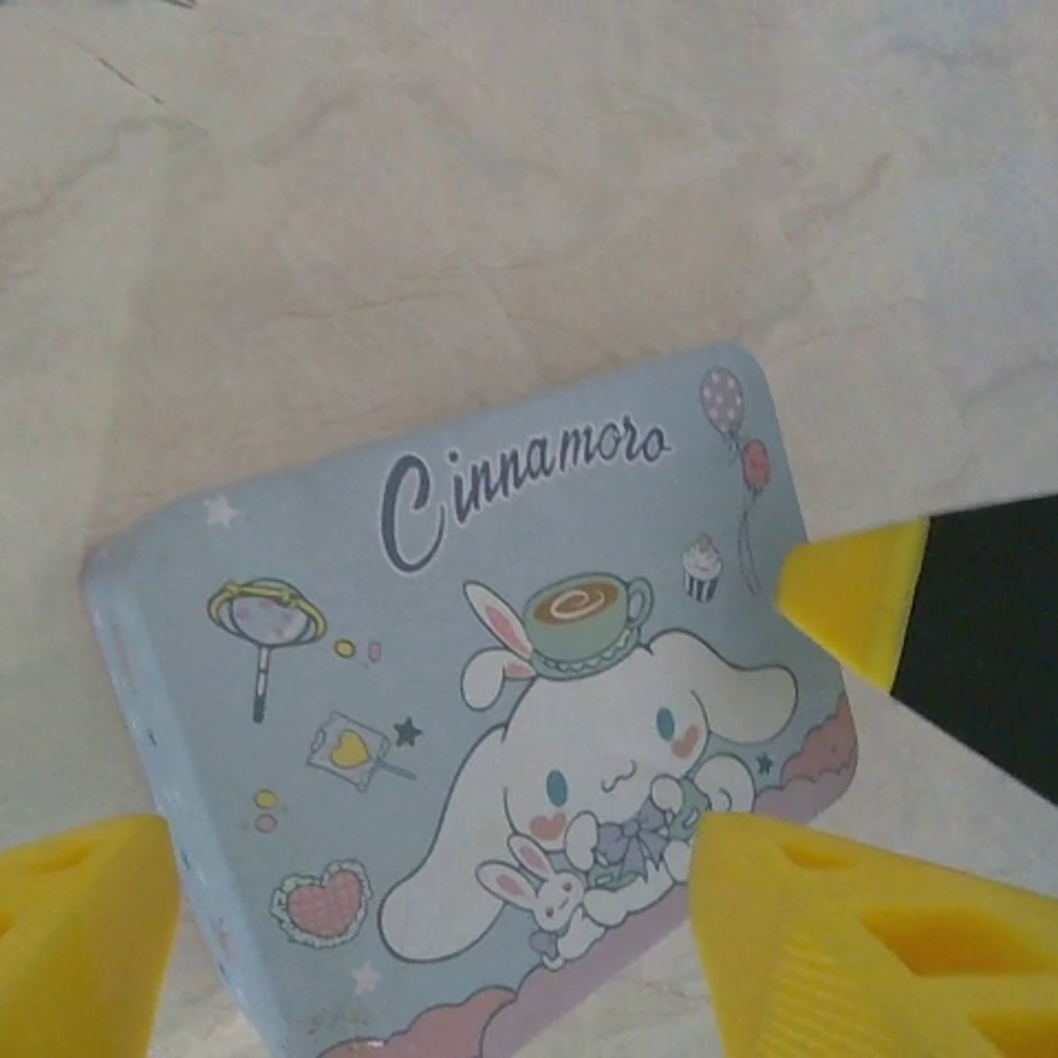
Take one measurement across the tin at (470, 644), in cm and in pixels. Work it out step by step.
Physical size ~ 12.6 cm
Edge pixels: (410, 436), (574, 1004)
Apparent size = sqrt((574 - 410)**2 + (1004 - 436)**2) = 591 px
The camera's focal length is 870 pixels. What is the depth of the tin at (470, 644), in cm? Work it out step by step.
Depth = focal length * physical size / apparent size = 870 * 12.6 / 591 = 18.5 cm
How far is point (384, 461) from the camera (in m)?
0.17
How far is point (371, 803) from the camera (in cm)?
16.4
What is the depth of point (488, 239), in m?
0.28
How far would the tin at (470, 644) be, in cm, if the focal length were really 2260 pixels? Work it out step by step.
Depth = focal length * physical size / apparent size = 2260 * 12.6 / 591 = 48.2 cm
